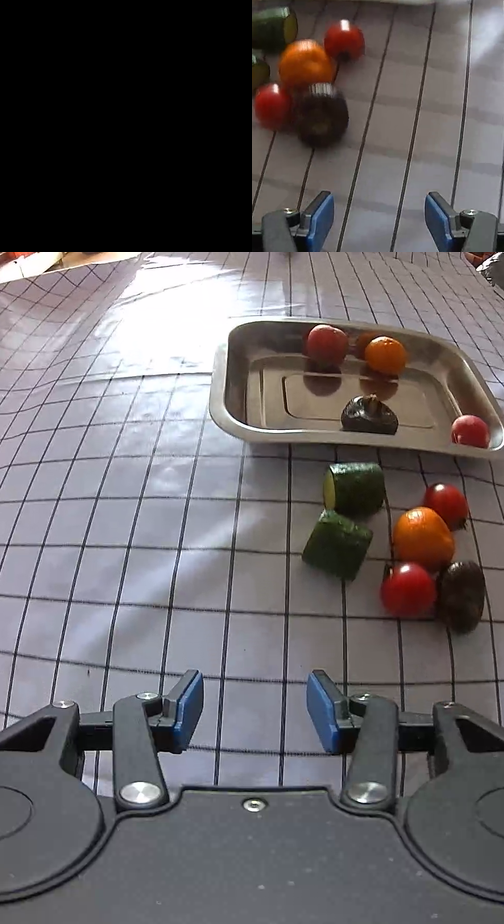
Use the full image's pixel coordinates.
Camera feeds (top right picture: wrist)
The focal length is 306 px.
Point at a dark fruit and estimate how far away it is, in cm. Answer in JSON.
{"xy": [320, 114], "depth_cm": 21.1}
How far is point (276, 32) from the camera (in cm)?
23.7
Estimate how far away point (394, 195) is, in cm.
21.4
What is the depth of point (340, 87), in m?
0.249
